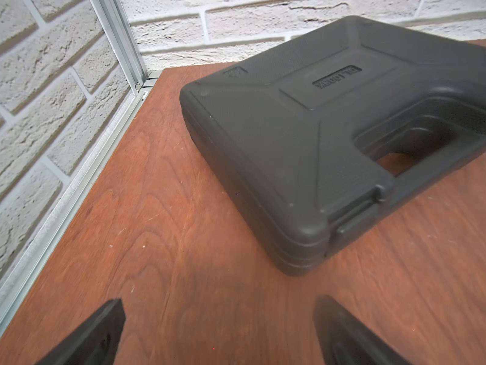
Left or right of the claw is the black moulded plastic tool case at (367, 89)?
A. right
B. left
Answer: A
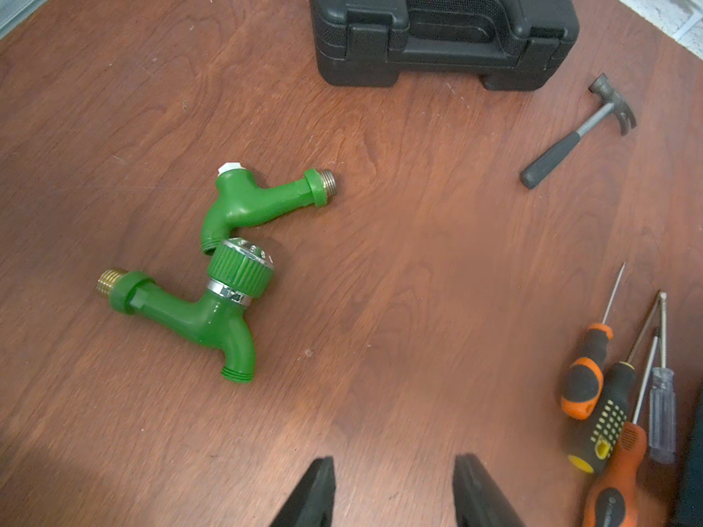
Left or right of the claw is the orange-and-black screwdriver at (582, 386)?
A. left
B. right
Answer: B
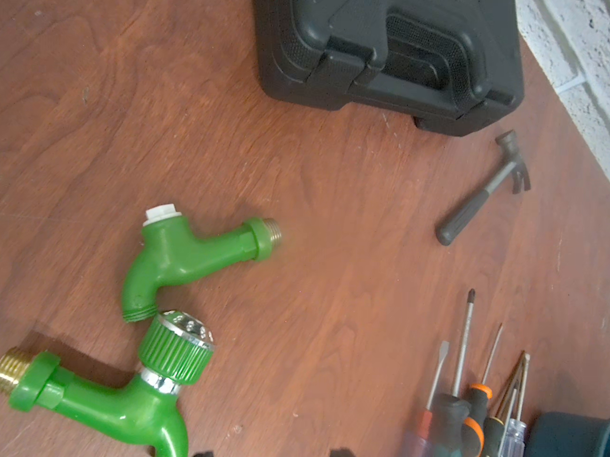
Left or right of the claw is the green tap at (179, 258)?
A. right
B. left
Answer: B
